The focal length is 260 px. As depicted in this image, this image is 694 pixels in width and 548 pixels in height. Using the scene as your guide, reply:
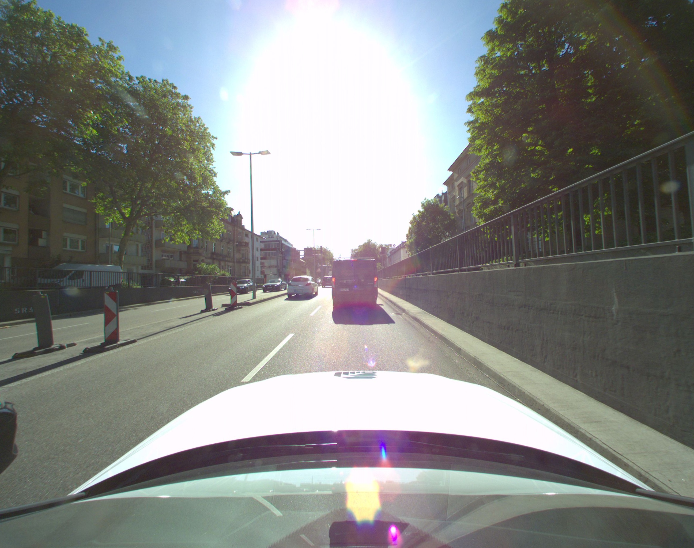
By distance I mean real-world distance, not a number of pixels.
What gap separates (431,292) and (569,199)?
5239 millimetres

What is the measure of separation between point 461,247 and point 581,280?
4000 mm

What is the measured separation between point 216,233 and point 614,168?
35.7m

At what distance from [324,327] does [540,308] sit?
5257 millimetres

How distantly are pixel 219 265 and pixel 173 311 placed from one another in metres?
44.4

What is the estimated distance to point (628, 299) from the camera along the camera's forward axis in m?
2.39

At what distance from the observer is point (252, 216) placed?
15265 millimetres

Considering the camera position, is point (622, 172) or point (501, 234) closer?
point (622, 172)

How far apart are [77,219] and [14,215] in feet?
16.4

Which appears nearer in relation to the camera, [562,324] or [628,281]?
[628,281]

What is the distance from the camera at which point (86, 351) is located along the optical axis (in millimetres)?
5266

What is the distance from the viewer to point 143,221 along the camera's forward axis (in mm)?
32470

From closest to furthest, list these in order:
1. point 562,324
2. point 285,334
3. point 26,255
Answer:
point 562,324
point 285,334
point 26,255

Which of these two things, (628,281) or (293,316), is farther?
(293,316)

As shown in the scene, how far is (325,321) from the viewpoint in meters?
8.38

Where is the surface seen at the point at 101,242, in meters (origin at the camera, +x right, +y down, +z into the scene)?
(-27.43, -3.24, 28.47)

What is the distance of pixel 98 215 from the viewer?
92.3ft

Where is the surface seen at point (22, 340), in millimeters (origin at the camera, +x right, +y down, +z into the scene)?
(-9002, 1833, 7099)

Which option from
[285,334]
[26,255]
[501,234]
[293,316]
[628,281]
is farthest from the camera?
[26,255]

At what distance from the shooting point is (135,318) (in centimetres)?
1048

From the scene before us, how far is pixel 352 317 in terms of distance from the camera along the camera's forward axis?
907 cm

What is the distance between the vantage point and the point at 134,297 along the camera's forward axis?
1669cm

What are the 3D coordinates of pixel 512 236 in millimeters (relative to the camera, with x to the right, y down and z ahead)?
(2825, -618, 4559)
